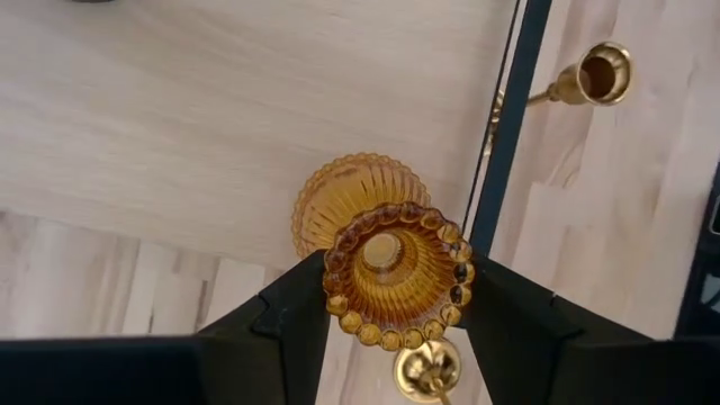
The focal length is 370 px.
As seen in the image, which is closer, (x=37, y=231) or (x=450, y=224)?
(x=450, y=224)

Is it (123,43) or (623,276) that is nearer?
(123,43)

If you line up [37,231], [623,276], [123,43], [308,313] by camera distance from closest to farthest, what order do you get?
[308,313]
[123,43]
[37,231]
[623,276]

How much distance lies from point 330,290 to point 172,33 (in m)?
0.16

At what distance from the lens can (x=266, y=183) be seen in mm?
187

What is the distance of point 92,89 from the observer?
176 millimetres

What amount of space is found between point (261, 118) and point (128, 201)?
78mm

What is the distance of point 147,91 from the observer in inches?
7.02

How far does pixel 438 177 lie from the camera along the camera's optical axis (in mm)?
196

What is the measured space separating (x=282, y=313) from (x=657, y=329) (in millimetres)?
471

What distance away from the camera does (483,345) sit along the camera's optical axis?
8.6 cm

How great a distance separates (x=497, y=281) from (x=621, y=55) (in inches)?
7.22

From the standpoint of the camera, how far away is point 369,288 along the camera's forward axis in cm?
10.3

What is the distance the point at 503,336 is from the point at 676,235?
0.43m

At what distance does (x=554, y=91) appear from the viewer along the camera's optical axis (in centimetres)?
22.2

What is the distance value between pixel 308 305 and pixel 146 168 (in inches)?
5.80

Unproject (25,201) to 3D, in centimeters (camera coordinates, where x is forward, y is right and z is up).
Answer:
(17.6, -16.5, 0.2)

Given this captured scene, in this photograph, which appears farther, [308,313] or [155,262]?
[155,262]

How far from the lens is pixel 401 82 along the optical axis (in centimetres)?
19.1

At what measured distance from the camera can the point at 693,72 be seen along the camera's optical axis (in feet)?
1.21

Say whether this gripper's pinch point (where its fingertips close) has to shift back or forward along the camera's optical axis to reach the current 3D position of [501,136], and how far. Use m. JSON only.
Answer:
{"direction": "forward", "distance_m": 0.057}

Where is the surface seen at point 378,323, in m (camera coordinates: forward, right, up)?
(0.093, 0.004, -0.030)

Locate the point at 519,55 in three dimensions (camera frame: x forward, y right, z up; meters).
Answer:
(0.166, 0.072, 0.069)

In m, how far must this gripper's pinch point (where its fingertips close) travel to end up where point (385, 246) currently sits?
0.008

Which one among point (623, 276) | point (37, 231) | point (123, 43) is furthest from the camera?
point (623, 276)

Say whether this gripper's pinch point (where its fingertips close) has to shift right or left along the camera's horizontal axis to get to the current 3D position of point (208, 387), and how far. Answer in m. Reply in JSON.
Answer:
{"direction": "left", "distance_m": 0.026}

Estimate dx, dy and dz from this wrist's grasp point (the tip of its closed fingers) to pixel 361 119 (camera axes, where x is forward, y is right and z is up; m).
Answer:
(0.081, -0.011, 0.064)
